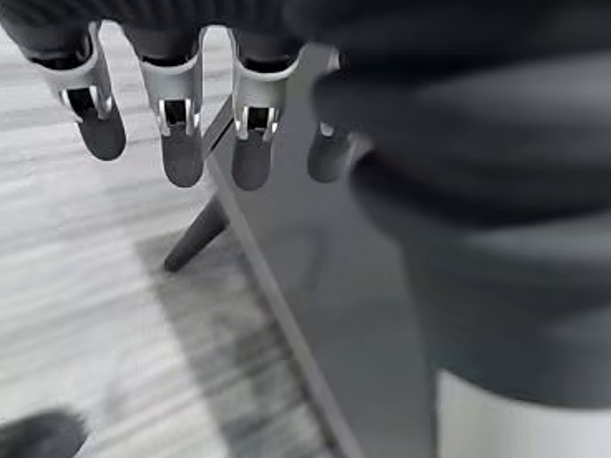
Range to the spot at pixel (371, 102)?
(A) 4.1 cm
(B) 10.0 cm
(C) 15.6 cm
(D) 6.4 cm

(D) 6.4 cm

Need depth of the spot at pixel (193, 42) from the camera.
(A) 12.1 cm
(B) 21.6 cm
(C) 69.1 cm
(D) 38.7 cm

(A) 12.1 cm

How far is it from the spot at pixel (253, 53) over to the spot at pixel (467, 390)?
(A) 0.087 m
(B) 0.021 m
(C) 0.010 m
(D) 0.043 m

(A) 0.087 m

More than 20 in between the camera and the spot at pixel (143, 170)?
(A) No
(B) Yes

(B) Yes

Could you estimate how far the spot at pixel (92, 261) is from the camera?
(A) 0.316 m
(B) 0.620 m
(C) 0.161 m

(B) 0.620 m

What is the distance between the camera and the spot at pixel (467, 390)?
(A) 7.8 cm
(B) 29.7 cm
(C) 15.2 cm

(A) 7.8 cm

